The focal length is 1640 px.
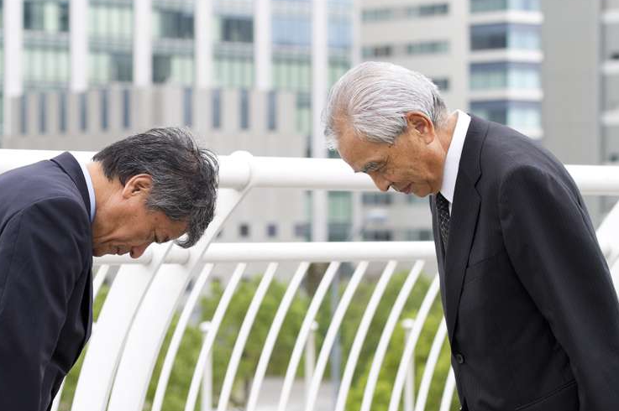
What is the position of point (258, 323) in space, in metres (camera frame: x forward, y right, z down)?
(6.16, -0.19, 0.44)

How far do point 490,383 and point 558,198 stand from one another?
0.40 m

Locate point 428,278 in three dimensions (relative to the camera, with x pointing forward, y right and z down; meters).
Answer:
(5.09, 0.37, 0.23)

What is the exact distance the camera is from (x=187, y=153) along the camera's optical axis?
2845 millimetres

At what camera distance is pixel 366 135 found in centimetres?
312

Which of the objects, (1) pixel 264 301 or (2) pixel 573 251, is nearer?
(2) pixel 573 251

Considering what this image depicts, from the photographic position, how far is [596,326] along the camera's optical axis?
310cm

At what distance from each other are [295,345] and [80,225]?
6.07 feet

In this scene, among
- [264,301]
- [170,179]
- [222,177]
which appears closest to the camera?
[170,179]

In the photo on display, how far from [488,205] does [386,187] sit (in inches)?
10.4

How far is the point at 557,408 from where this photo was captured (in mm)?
3176

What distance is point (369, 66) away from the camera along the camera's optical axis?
3.16m

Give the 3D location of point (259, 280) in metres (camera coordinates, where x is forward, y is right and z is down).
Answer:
(4.59, -0.14, 0.21)

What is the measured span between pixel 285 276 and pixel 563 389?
1685 millimetres

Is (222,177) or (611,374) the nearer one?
(611,374)

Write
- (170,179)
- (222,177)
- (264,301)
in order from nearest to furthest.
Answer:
(170,179), (222,177), (264,301)

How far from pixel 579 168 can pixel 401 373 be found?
870mm

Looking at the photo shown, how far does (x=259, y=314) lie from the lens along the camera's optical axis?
585 cm

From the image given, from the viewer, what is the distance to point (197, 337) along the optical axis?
2708 cm

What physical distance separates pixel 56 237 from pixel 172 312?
1.32 metres

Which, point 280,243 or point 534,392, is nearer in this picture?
point 534,392

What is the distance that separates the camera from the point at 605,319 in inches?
123

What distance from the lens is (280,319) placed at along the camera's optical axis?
174 inches
